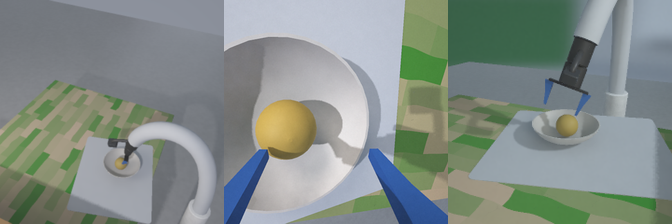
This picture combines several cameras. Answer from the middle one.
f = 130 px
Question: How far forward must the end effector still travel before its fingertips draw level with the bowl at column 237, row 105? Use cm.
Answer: About 4.4 cm

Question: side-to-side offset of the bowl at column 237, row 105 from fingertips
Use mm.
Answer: 82 mm left

